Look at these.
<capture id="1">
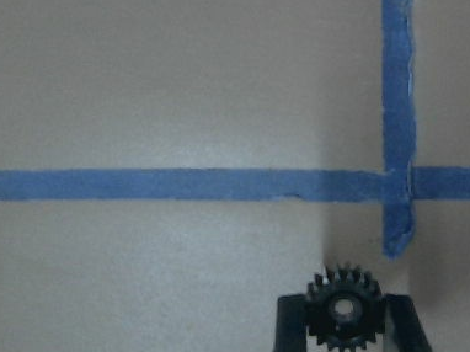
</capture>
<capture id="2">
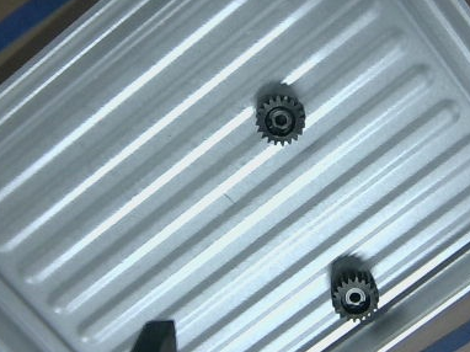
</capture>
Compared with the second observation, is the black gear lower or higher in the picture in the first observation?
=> Lower.
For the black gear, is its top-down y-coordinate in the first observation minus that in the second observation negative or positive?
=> Positive.
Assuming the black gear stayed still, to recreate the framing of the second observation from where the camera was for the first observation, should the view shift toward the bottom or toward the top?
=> Toward the bottom.
